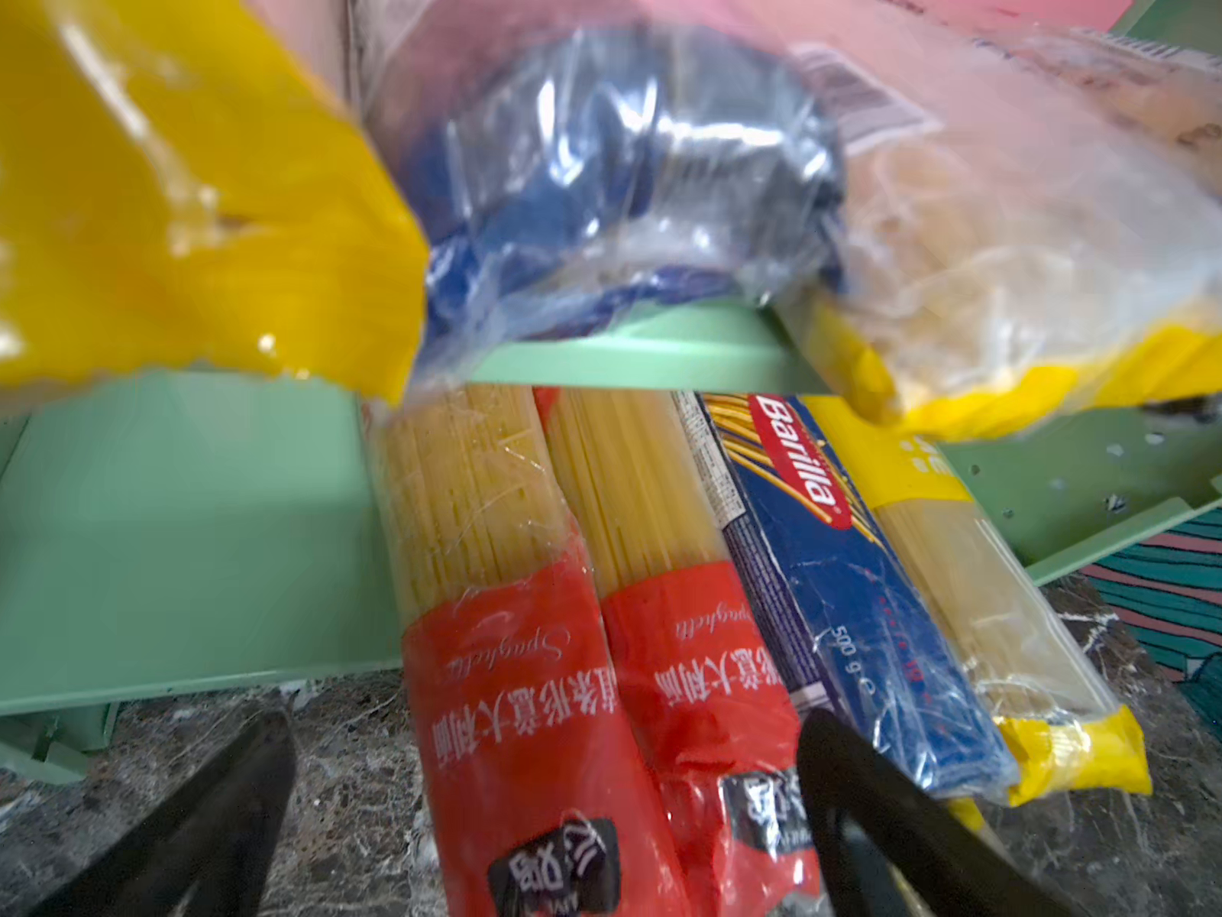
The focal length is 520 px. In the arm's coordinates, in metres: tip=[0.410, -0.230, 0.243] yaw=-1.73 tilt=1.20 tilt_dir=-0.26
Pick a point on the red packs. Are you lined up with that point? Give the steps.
Red packs: at (538, 690)
Where the gripper would land if lowered straight down: (484, 799)
Gap right in the image ≈ 0.014 m
Gap up in the image ≈ 0.026 m
Image right, in the arm's axes = (cos(yaw), sin(yaw)) = (cos(-1.73), sin(-1.73)) = (-0.159, -0.987)
Image up, in the arm's axes = (-sin(yaw), cos(yaw)) = (0.987, -0.159)
Move = gap right * image right + gap up * image up = 0.014 * (-0.159, -0.987) + 0.026 * (0.987, -0.159) = (0.023, -0.018) m
New position = tip + move = (0.410, -0.230) + (0.023, -0.018) = (0.433, -0.248) m
Length of the move = sqrt(0.023^2 + (-0.018)^2) = 0.029 m
Lined up (within 0.02 m)? 0.029 >= 0.02, so no
